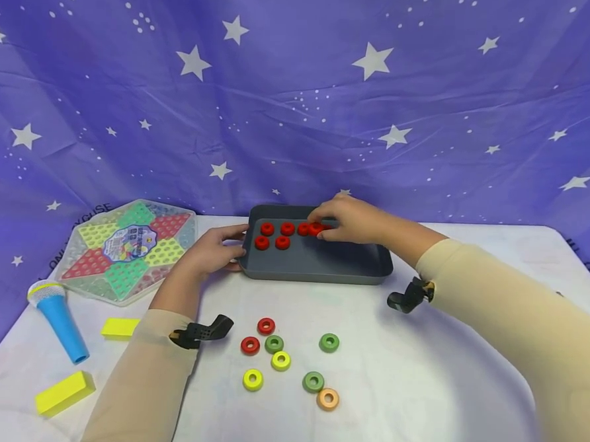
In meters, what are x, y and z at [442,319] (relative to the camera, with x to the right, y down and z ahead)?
(0.235, 0.177, 0.500)

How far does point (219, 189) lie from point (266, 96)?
24.8cm

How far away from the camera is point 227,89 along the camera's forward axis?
16.79 inches

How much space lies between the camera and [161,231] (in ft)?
2.007

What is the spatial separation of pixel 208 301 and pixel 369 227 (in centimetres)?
30.6

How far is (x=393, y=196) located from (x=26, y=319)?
2.271 ft

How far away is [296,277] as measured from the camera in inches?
21.69

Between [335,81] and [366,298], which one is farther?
[366,298]

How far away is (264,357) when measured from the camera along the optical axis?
44.8 cm

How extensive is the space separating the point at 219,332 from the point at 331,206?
0.895 feet

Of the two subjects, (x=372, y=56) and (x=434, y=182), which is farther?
(x=434, y=182)

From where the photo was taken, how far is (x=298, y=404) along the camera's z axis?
40.8cm

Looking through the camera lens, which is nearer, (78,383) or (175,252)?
(78,383)

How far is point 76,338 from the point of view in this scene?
17.81 inches

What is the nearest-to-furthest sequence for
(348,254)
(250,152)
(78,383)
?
(78,383) → (250,152) → (348,254)

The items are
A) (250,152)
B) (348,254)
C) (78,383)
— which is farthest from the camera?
(348,254)

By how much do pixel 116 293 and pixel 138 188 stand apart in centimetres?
26.6

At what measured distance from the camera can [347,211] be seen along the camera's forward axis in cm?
48.1

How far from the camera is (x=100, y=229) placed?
61.1cm

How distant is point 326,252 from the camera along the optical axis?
1.936 feet

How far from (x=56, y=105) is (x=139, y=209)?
26.4 cm

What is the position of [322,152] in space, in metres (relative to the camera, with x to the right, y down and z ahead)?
(0.044, -0.124, 0.502)

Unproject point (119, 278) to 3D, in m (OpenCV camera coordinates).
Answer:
(-0.321, 0.116, 0.531)
